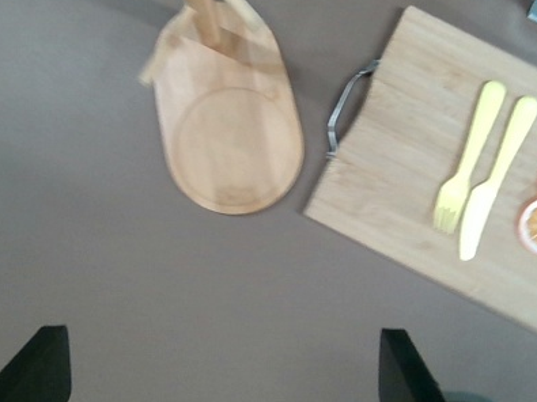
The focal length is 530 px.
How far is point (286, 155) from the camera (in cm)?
53.1
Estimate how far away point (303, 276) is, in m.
0.532
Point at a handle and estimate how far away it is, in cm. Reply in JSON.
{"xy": [490, 102], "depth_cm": 51.8}
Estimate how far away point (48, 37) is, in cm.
55.0
